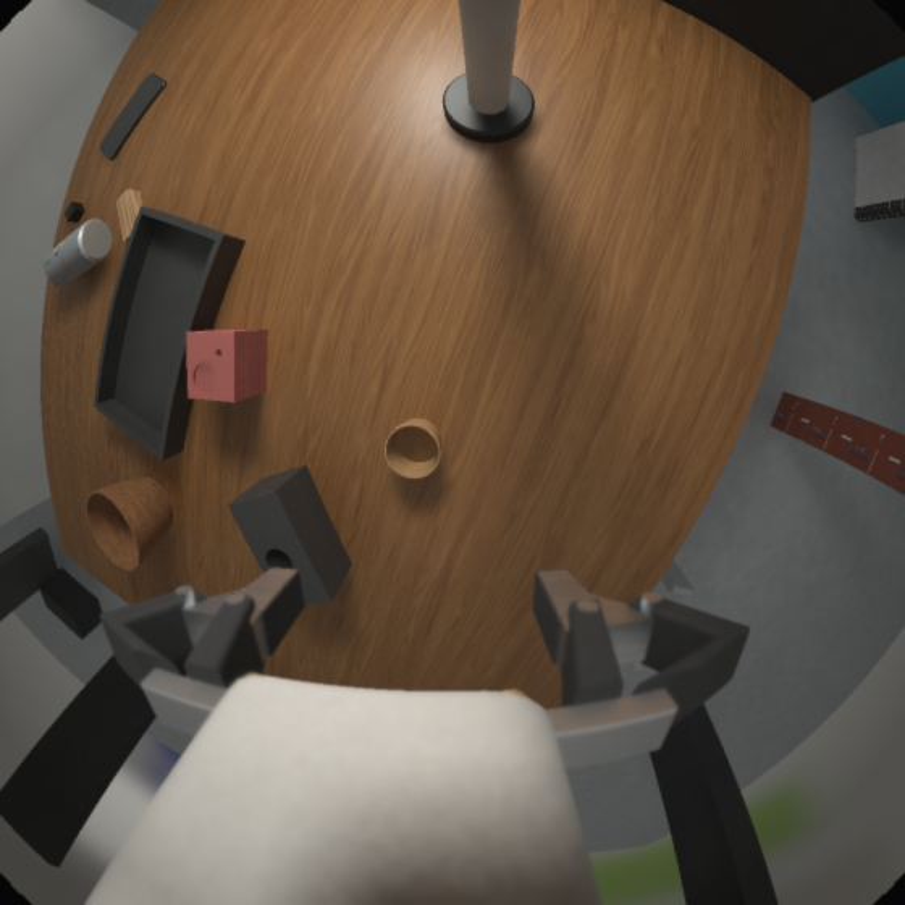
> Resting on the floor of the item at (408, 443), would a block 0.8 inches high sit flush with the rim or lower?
Yep
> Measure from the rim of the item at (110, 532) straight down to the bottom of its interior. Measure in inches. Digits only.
3.7
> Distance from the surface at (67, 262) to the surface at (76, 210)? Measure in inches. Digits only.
4.9
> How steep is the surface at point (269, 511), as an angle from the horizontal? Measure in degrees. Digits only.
0
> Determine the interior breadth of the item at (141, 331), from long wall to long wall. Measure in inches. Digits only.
5.7
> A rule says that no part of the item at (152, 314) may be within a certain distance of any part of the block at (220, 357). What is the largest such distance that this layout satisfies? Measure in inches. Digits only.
0.6
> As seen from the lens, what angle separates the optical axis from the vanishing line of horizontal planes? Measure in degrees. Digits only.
71
